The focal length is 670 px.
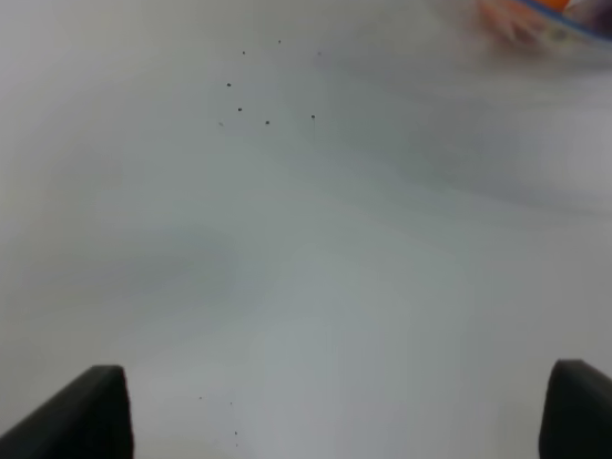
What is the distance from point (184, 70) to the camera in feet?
1.819

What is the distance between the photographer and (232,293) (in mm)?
462

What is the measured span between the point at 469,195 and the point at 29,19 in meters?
0.389

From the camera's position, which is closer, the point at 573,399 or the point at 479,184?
the point at 573,399

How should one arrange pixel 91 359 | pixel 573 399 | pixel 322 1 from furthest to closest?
pixel 322 1 → pixel 91 359 → pixel 573 399

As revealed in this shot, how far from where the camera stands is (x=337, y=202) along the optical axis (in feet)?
1.635

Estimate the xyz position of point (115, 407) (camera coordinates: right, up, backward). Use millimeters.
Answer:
(-32, -30, -116)

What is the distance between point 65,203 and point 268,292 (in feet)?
0.529

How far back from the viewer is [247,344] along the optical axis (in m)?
0.445

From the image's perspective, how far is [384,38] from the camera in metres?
0.581

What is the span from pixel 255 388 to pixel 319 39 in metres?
0.305

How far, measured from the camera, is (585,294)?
469 millimetres

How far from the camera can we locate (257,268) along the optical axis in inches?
18.53

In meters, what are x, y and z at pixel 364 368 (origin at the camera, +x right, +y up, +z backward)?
(0.038, -0.092, -0.439)

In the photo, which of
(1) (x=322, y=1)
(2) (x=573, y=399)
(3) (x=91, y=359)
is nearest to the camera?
(2) (x=573, y=399)

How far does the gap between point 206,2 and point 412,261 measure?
0.296 m

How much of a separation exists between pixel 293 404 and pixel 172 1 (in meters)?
0.365

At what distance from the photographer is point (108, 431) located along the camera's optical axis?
0.367ft

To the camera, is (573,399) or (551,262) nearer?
(573,399)

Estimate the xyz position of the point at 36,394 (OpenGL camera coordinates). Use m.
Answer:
(-0.169, -0.103, -0.427)

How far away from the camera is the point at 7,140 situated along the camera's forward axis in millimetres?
514

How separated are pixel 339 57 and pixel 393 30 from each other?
57 mm
